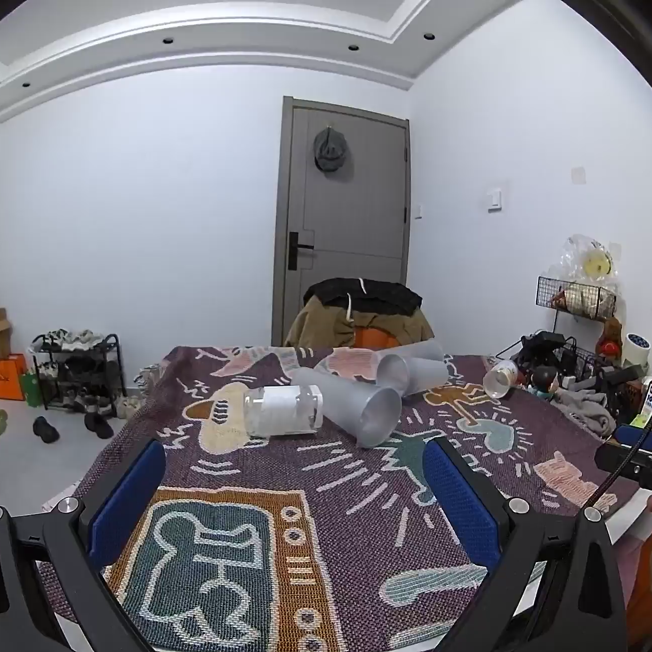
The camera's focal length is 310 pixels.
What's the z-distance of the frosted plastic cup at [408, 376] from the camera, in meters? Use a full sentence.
In this image, the depth of the frosted plastic cup at [408, 376] is roughly 0.498 meters.
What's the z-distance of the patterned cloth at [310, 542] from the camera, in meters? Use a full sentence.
In this image, the depth of the patterned cloth at [310, 542] is roughly 0.240 meters.
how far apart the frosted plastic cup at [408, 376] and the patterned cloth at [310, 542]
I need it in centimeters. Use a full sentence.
The actual distance between the frosted plastic cup at [408, 376] and the patterned cloth at [310, 542] is close to 34.0 centimeters.
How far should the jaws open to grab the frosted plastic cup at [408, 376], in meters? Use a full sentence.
In reality, the frosted plastic cup at [408, 376] is 0.067 meters wide.
